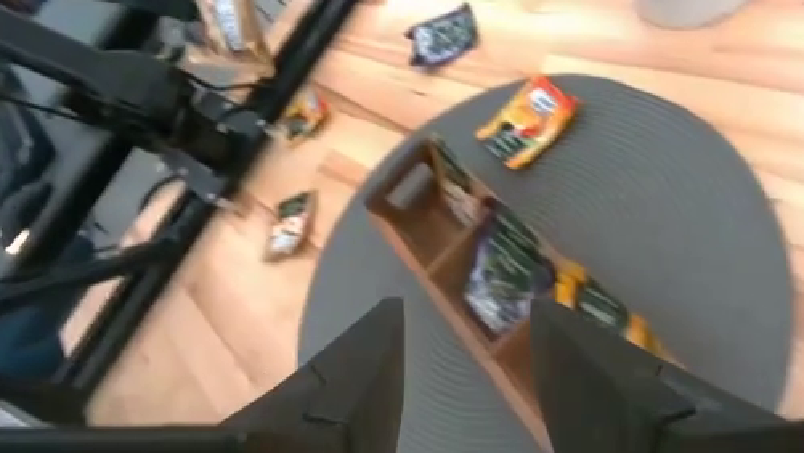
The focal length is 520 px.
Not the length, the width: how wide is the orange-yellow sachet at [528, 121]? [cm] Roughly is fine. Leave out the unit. 7
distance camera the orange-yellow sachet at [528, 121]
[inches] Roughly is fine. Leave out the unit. 16
